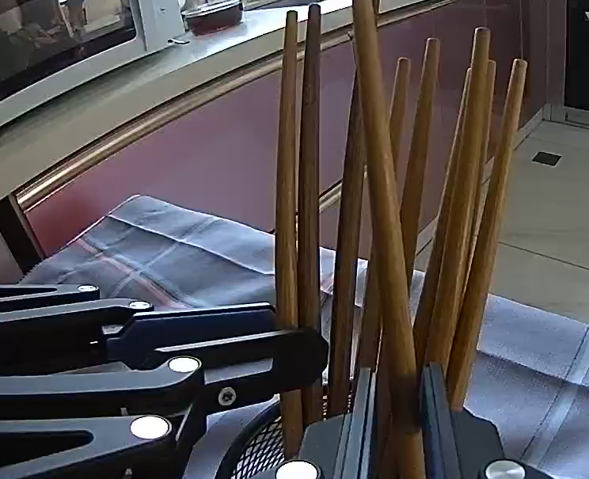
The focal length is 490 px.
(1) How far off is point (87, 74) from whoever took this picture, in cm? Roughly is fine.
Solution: 77 cm
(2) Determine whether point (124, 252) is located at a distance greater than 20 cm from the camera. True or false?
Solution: true
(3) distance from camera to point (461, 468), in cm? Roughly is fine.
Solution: 8 cm
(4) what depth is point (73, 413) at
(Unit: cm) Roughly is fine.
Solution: 9 cm
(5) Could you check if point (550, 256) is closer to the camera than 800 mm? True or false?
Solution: false
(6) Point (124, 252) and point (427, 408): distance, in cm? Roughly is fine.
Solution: 40 cm
